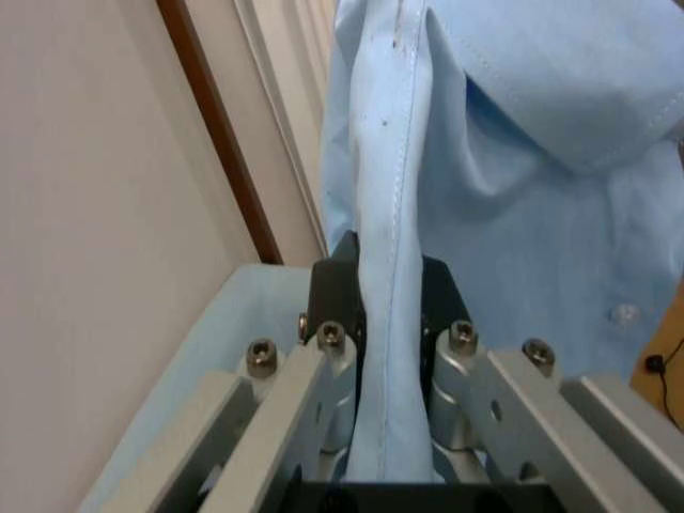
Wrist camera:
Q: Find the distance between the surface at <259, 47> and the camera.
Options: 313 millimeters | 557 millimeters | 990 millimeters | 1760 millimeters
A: 990 millimeters
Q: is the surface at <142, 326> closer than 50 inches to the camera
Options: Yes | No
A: Yes
